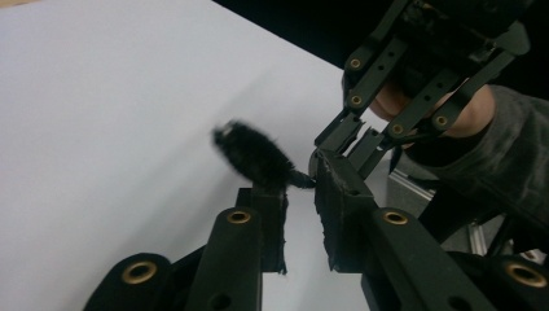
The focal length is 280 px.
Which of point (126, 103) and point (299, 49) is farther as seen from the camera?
point (299, 49)

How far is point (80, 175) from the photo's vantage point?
0.755 ft

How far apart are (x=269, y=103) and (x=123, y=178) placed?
20.7 centimetres

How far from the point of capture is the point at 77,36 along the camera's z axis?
335 millimetres

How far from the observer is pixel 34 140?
235 mm

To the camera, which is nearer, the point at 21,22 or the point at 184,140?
the point at 184,140

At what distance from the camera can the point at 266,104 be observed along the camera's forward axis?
14.81 inches

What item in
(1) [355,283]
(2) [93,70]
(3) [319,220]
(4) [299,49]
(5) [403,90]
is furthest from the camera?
(4) [299,49]

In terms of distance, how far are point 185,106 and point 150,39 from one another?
13.6 centimetres

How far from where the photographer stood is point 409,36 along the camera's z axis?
0.518ft

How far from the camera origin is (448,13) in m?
0.147

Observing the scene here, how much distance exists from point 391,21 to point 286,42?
380 millimetres

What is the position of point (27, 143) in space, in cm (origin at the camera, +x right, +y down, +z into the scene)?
(-20.6, -1.0, 23.2)

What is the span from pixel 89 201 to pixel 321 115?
0.969 feet

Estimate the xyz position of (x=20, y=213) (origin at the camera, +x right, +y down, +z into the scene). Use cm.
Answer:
(-18.1, 4.1, 19.8)

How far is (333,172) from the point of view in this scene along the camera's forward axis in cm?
9.1

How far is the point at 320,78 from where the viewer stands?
1.546ft
